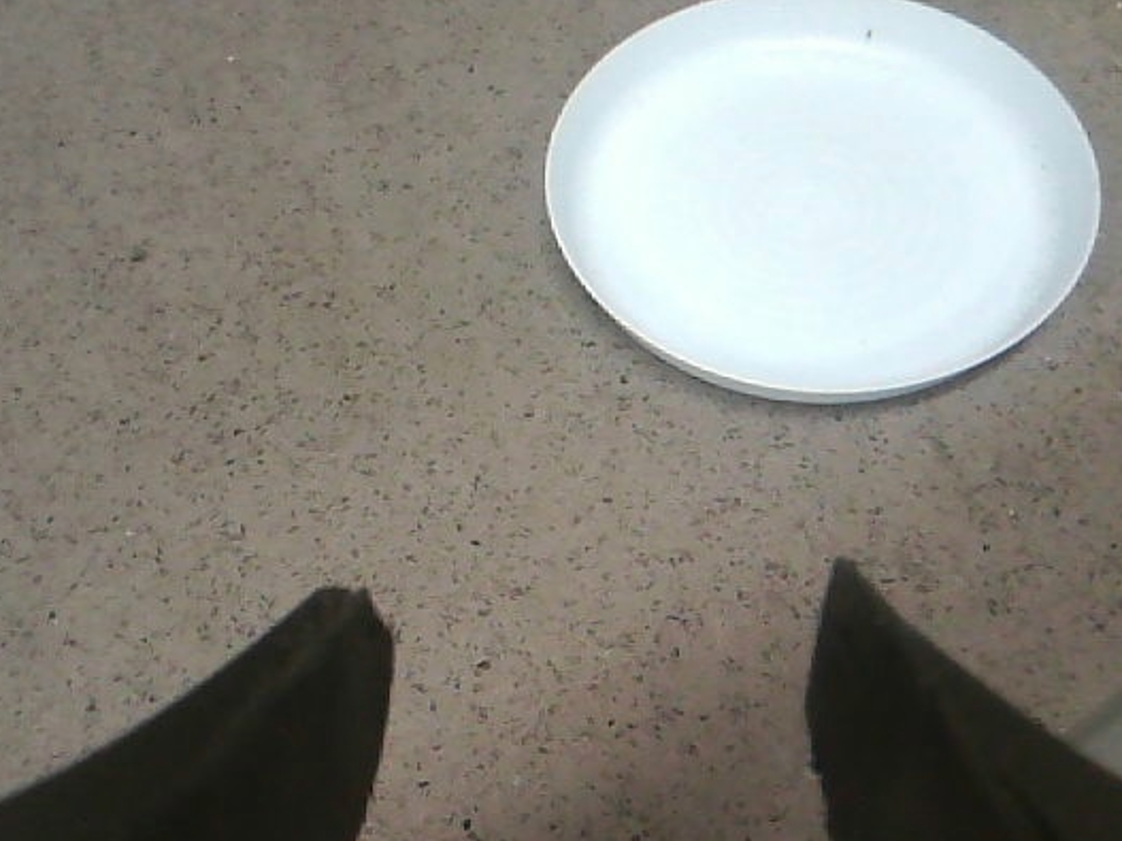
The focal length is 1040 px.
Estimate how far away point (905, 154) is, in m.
0.377
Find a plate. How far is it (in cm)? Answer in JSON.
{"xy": [822, 186], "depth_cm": 37.1}
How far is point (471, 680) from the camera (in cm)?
28.9
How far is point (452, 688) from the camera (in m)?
0.288
